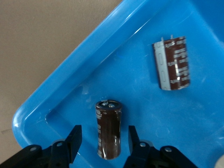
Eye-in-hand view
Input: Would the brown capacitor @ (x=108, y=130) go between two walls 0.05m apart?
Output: yes
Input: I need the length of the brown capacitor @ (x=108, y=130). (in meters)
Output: 0.065m
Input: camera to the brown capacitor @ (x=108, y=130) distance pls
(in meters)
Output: 0.139m
